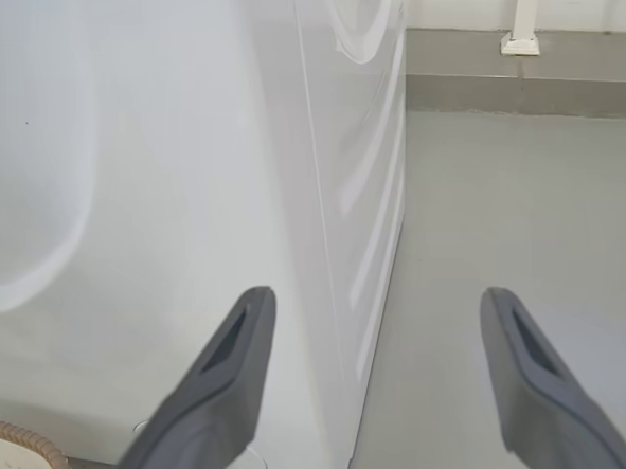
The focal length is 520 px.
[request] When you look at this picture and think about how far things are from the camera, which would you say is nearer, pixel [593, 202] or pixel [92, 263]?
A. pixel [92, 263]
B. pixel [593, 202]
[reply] A. pixel [92, 263]
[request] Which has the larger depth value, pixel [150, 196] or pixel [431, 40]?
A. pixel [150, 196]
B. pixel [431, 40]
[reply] B. pixel [431, 40]
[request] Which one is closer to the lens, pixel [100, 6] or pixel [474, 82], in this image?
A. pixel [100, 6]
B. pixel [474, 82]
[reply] A. pixel [100, 6]
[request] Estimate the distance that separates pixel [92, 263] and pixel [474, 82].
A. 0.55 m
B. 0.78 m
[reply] B. 0.78 m
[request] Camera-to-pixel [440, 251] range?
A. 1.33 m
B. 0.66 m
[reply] B. 0.66 m
